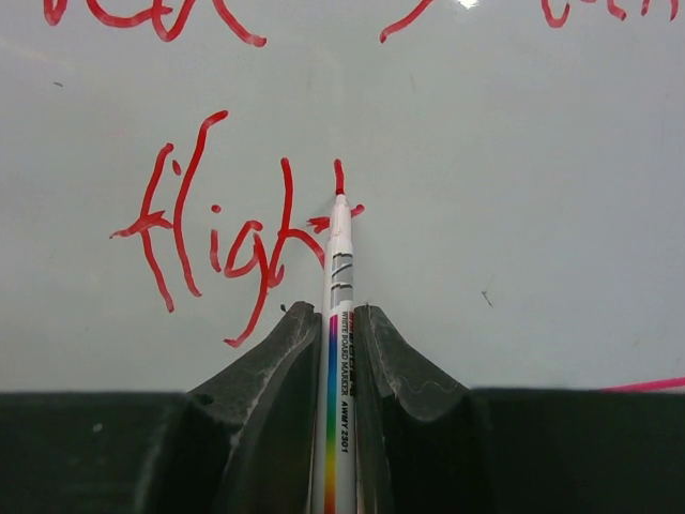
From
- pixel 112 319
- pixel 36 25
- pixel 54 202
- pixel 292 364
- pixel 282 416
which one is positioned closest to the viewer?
pixel 282 416

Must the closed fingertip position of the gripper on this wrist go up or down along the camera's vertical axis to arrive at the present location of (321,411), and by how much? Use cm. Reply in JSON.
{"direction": "down", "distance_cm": 2.0}

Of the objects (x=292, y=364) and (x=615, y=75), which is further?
(x=615, y=75)

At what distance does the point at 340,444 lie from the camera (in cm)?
10.8

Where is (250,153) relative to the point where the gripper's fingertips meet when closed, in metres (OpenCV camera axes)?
(-0.034, -0.059, 0.034)

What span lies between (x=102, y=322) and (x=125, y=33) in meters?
0.117

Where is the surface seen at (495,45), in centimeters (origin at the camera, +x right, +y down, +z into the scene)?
(6.0, -8.3, 18.0)

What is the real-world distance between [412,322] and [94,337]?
0.469ft

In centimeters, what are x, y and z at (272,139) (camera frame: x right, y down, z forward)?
(-2.7, -4.6, 18.3)

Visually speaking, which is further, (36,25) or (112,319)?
(112,319)

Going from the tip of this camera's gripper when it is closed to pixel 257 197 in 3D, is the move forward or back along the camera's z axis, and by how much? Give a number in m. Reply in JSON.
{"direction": "forward", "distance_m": 0.041}

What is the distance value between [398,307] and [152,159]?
12.3cm

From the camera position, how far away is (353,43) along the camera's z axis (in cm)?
17.4

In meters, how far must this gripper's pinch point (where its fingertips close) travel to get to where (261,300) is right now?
0.067

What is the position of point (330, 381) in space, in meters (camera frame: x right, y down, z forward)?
(-0.003, 0.032, 0.121)

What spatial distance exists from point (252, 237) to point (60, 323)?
0.297 ft

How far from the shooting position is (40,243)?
0.185 meters

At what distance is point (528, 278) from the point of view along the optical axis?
0.221 m

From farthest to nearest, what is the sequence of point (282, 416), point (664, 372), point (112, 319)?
point (664, 372) → point (112, 319) → point (282, 416)

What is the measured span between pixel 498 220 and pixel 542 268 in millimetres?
36

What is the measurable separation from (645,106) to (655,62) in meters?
0.018

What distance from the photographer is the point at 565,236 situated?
215 mm

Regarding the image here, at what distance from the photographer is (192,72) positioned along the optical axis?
6.69 inches

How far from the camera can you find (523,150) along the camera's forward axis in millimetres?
197

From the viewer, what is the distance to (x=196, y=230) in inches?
7.55

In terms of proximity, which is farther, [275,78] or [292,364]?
[275,78]

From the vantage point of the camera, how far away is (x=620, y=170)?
0.678 ft
